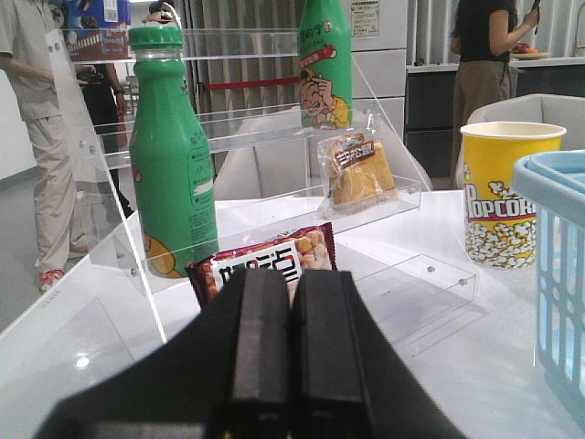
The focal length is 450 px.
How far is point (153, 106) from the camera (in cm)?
35.4
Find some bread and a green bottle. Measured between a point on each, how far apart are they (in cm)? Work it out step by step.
Bread: pixel (357, 170), depth ~ 50.3 cm
Green bottle: pixel (173, 155), depth ~ 35.5 cm
Gap across the image ~ 16.8 cm
Depth gap = 50.3 - 35.5 = 14.8 cm
Distance = sqrt(gap across the image**2 + depth gap**2) = sqrt(16.8**2 + 14.8**2) = 22.4 cm
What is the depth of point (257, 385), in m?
0.073
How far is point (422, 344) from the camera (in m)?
0.442
